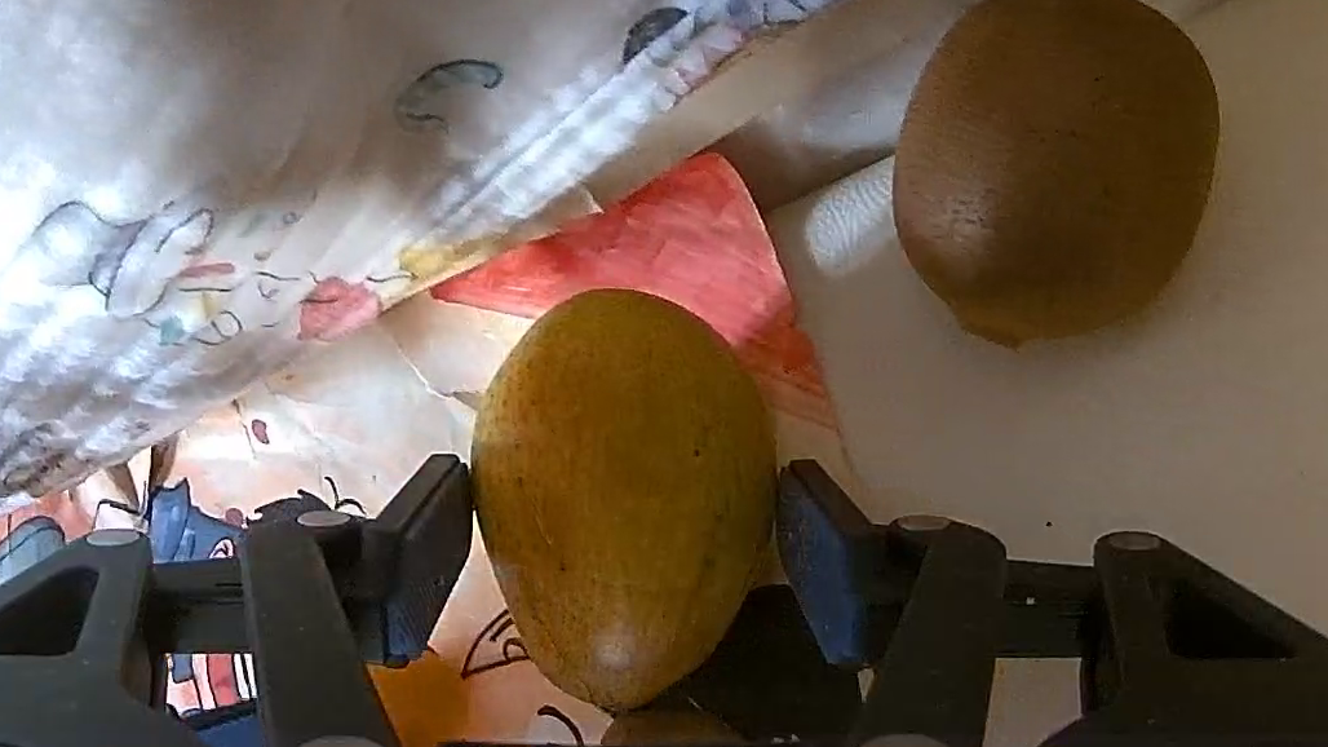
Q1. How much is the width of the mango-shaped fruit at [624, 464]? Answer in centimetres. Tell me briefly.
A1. The span of the mango-shaped fruit at [624, 464] from edge to edge is 4.5 centimetres.

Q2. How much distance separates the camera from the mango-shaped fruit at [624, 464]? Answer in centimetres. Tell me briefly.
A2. The mango-shaped fruit at [624, 464] lies at roughly 12.8 centimetres from the camera.

